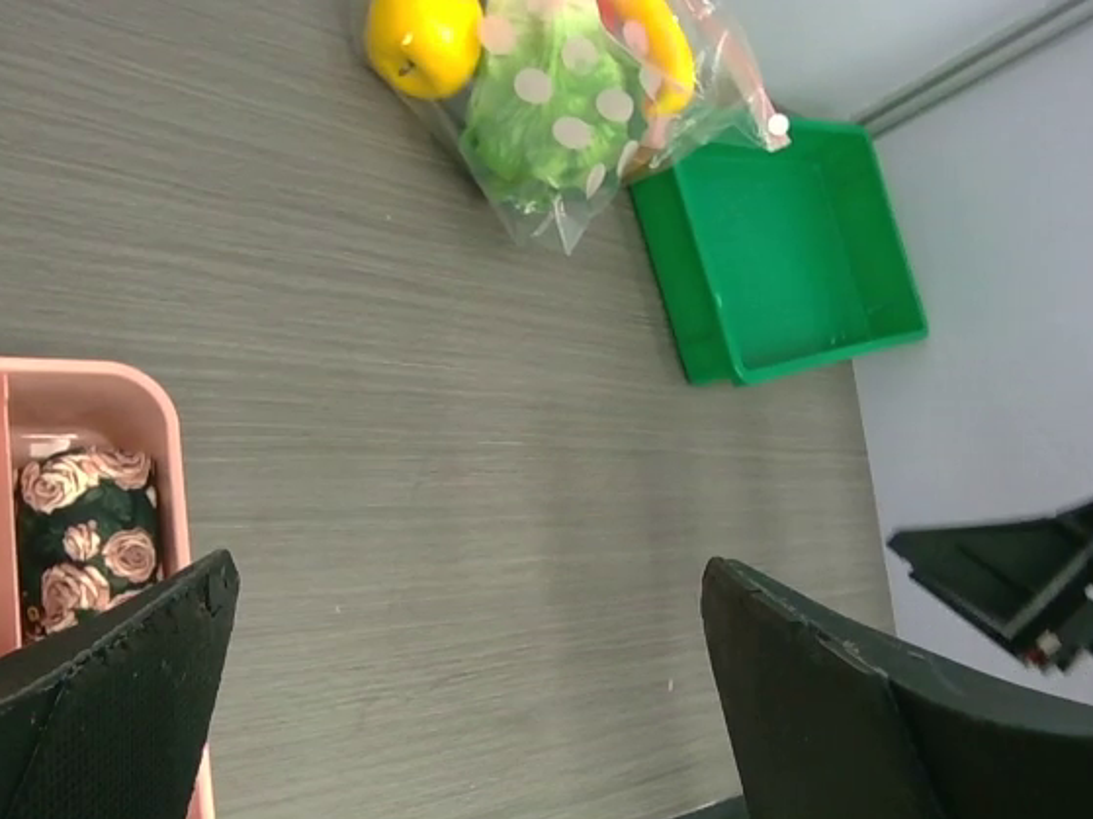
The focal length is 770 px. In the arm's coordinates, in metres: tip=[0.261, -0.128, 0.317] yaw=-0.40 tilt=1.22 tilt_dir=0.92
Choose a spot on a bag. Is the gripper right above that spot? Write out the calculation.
Bag: at (575, 102)
Spot straight below the gripper: (144, 640)
Offset right in the image ≈ 0.206 m
Offset up in the image ≈ 0.349 m
Image right, in the arm's axes = (cos(yaw), sin(yaw)) = (cos(-0.40), sin(-0.40)) = (0.921, -0.389)
Image up, in the arm's axes = (-sin(yaw), cos(yaw)) = (0.389, 0.921)
Move = offset right × image right + offset up × image up = 0.206 × (0.921, -0.389) + 0.349 × (0.389, 0.921) = (0.325, 0.241) m
New position = tip + move = (0.261, -0.128) + (0.325, 0.241) = (0.586, 0.113) m
Distance to move = √(0.325² + 0.241²) = 0.405 m
Lined up (within 0.02 m)? 0.405 ≥ 0.02, so no
